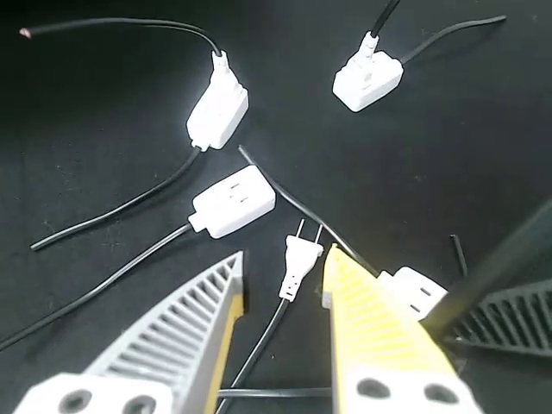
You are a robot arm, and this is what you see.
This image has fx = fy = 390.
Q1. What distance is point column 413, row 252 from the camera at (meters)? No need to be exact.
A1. about 0.26 m

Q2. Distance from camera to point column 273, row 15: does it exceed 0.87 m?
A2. no

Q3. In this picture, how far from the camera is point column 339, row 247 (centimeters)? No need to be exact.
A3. about 26 cm

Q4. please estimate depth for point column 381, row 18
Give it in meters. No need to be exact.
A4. about 0.27 m

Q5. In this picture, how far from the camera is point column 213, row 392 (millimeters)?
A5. about 92 mm

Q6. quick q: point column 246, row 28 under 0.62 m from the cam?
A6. yes

